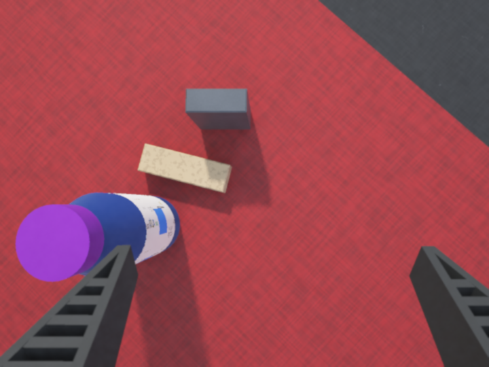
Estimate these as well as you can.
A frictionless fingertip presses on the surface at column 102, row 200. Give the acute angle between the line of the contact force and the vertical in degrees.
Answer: 72
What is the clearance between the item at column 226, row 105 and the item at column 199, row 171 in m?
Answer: 0.021
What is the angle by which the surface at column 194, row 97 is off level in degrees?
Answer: 0
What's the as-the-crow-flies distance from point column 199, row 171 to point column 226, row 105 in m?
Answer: 0.056
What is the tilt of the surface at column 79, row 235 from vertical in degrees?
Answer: 90
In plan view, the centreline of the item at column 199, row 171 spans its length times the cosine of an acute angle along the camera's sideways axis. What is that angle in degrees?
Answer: 14
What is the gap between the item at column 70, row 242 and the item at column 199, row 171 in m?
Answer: 0.015
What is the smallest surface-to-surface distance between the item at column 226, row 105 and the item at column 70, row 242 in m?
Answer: 0.057
